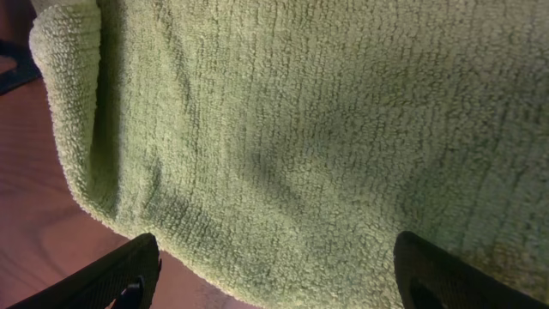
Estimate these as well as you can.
With depth held fixed, what translation aligns the gripper with the cloth located at (283, 129)?
Answer: Right: 0 cm, up: 3 cm
how much further does the gripper need to advance to be level with the cloth located at (283, 129)
Answer: 3 cm
